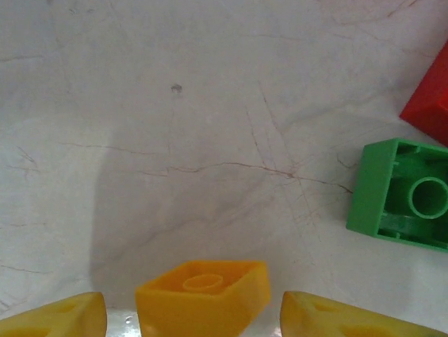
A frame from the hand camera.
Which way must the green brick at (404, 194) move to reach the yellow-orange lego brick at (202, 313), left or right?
left
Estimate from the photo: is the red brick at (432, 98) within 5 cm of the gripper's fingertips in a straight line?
No.
